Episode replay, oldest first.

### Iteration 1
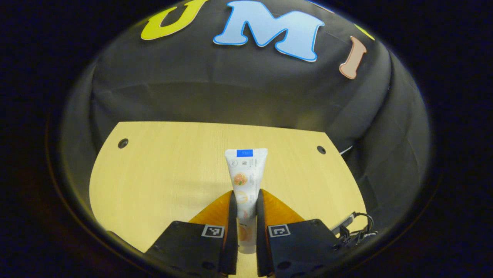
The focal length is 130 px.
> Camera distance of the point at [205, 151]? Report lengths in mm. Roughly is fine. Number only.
388
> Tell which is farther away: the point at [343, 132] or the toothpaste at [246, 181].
point at [343, 132]

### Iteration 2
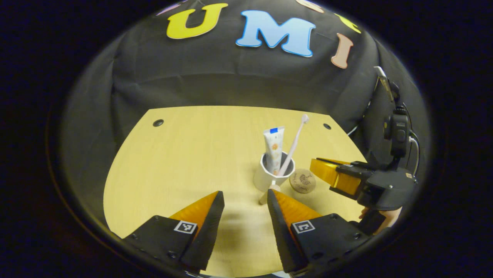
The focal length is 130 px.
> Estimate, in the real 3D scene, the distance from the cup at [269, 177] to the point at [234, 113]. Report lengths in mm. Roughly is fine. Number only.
430
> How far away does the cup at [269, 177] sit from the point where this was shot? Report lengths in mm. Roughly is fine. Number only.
245
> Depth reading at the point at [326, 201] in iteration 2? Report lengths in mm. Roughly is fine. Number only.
287
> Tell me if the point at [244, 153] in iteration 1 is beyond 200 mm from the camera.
no
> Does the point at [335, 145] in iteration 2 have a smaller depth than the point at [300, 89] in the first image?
no
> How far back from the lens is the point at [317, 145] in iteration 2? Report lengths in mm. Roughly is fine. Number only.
475
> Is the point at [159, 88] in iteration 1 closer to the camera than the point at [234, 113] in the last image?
yes
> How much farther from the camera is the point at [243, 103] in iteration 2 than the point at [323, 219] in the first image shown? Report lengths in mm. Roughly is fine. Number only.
351
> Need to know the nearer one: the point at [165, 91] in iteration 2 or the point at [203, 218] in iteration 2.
point at [203, 218] in iteration 2
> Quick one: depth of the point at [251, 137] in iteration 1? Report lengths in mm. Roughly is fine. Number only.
486
